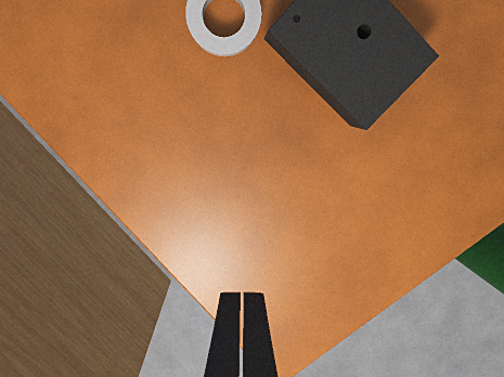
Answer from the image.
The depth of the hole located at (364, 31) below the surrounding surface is 18 millimetres.
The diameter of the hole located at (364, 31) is 10 millimetres.
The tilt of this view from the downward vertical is 12 deg.
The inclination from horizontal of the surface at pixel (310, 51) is 0 deg.
